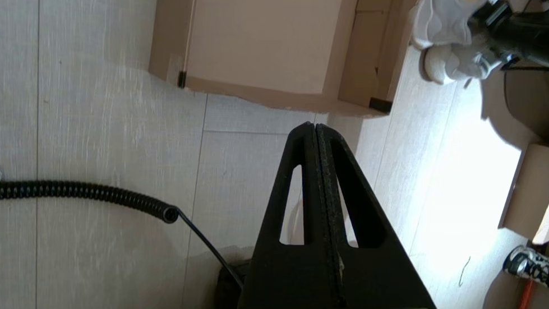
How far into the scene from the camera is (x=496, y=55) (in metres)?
0.62

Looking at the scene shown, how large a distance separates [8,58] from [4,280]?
0.26m

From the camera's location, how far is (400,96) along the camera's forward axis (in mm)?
712

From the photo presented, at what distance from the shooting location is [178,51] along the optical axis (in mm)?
365

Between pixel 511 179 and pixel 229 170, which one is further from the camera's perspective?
pixel 511 179

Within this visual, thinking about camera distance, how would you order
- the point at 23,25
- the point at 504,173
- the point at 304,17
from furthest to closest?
1. the point at 504,173
2. the point at 304,17
3. the point at 23,25

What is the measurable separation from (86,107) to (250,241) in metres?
0.33

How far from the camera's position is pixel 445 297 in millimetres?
1091

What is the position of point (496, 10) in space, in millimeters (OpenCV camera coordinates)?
(342, -221, 548)

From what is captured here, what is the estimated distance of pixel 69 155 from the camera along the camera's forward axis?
43.7cm

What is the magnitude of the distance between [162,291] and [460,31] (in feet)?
2.07

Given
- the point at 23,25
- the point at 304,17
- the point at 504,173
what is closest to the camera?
the point at 23,25

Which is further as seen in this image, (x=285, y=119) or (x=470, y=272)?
(x=470, y=272)

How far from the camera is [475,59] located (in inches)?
25.21

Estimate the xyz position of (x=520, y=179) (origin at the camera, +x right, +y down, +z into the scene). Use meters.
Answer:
(0.742, 0.076, 1.079)

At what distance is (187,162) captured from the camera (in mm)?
517

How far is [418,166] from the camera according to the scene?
0.81m

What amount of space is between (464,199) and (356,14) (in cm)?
64.0

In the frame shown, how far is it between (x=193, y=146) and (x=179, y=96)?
0.07 metres

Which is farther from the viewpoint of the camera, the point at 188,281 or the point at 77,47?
the point at 188,281

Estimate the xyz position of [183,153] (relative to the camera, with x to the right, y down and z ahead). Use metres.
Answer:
(-0.127, -0.001, 0.510)

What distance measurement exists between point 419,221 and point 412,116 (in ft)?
0.94

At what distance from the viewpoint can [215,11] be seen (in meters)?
0.47
